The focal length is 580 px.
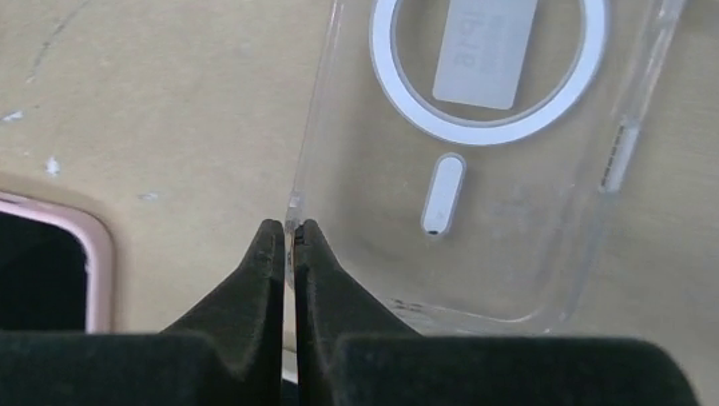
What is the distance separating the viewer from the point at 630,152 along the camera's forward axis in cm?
15.3

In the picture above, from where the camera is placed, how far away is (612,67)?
14.8cm

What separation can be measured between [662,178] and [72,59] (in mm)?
172

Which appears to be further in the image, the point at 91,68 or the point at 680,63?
the point at 91,68

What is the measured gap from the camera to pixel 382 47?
154 millimetres

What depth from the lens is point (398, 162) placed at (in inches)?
6.47

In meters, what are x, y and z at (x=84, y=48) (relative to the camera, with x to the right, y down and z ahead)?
(-0.086, -0.048, 0.171)

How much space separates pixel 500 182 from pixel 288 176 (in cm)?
6.0

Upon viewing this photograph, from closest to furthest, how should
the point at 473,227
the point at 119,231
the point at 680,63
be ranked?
the point at 680,63 < the point at 473,227 < the point at 119,231

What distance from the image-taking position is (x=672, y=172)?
0.503ft

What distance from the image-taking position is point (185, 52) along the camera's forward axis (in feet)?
0.54

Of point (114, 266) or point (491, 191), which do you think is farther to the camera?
point (114, 266)

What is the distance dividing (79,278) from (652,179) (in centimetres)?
17.0

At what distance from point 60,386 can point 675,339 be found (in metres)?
0.17

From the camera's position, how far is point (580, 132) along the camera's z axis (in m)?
0.15

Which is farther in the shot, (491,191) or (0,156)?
(0,156)

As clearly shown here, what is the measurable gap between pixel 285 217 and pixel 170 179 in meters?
0.04

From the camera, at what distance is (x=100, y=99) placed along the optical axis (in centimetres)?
17.5

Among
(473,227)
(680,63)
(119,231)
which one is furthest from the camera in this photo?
(119,231)

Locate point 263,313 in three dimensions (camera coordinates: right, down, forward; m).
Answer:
(-0.015, 0.017, 0.088)

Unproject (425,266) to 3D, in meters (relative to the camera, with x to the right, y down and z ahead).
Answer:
(0.018, 0.018, 0.172)

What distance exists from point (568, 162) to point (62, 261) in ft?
0.51

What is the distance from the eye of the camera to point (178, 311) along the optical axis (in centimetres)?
19.2
